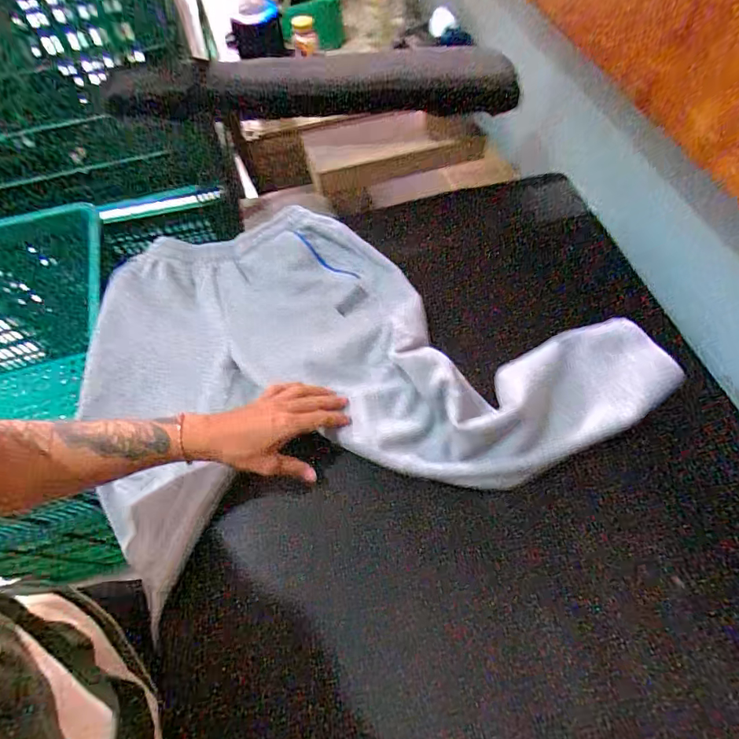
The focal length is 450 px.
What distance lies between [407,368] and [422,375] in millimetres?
21

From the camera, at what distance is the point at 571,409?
0.542 m

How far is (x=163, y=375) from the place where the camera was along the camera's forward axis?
2.027ft

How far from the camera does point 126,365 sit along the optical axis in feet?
2.031

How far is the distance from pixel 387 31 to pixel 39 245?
1025mm

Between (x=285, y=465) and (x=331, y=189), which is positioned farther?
(x=331, y=189)

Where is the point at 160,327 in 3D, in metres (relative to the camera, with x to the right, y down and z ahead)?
(-0.307, -0.062, 0.663)

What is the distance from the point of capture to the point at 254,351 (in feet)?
2.107

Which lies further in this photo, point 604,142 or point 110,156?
point 604,142

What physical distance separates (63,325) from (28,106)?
443 mm

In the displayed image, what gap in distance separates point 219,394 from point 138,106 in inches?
19.84

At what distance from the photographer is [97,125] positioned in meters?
0.737

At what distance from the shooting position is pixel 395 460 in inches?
21.32

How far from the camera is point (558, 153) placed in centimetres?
103.6

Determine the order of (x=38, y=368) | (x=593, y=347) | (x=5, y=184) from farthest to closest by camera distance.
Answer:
(x=38, y=368) > (x=5, y=184) > (x=593, y=347)

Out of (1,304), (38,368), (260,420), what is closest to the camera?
(260,420)

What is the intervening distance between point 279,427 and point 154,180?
25.37 inches

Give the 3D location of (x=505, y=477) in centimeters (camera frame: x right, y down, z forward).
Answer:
(16.0, 12.8, 53.2)

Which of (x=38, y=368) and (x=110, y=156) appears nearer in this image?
(x=110, y=156)

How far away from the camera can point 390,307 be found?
65.2 centimetres

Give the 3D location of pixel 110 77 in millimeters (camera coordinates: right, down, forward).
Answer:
(-389, -439, 676)

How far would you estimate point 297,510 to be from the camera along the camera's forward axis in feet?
1.879

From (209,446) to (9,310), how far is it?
2.388 ft
